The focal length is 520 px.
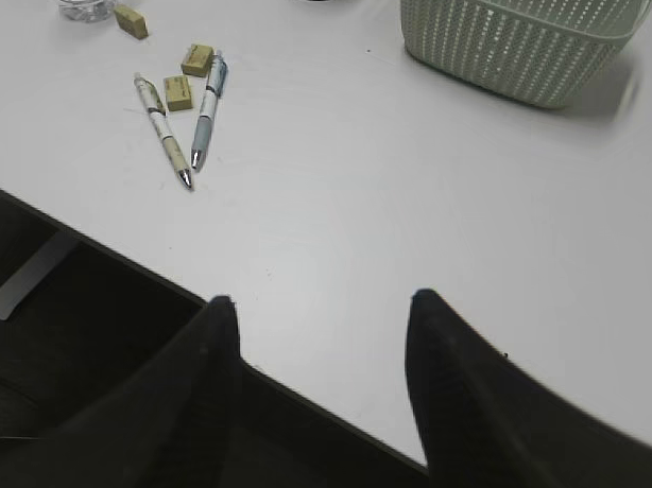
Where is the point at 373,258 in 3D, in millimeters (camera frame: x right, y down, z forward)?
(35, 11, 388)

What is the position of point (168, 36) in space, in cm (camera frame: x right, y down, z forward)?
(-15.7, -20.7, 51.5)

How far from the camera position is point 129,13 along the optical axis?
501mm

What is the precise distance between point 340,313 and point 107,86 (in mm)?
305

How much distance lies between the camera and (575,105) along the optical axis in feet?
1.583

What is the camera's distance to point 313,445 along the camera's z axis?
1.012 meters

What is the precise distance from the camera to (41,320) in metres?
1.088

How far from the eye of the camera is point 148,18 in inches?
20.82

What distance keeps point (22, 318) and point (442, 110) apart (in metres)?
0.992

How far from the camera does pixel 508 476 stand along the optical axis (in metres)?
0.064

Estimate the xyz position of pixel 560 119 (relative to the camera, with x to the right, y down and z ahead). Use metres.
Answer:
(0.214, -0.114, 0.472)

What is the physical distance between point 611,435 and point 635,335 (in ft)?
1.130

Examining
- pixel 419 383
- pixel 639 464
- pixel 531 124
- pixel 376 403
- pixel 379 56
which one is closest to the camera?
pixel 639 464

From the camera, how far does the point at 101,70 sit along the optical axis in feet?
1.593

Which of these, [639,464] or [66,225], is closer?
[639,464]

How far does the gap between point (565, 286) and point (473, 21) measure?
23.0cm

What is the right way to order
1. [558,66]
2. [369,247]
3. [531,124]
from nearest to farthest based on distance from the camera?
[369,247]
[558,66]
[531,124]

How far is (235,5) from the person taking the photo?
1.786 feet

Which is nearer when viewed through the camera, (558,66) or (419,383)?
(419,383)

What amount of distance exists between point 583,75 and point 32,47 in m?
0.504

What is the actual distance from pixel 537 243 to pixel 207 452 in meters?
0.357

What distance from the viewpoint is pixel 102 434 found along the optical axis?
0.069m

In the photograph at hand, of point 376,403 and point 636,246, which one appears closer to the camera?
point 376,403
